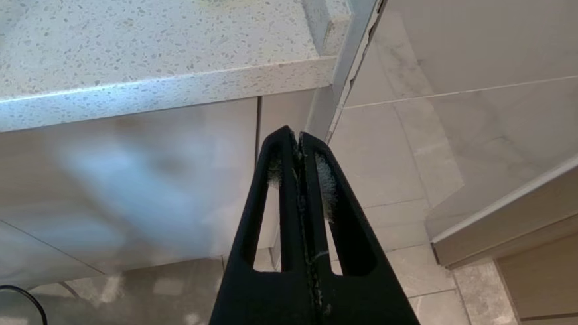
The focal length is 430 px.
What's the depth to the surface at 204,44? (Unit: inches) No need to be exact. 13 in.
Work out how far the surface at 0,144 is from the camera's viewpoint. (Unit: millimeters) 379 mm.
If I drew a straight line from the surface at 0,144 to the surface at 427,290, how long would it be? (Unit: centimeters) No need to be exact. 109 cm.
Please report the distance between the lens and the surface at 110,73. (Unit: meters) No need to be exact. 0.31 m.
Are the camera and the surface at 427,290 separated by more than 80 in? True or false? False.
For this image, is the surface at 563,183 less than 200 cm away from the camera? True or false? True.
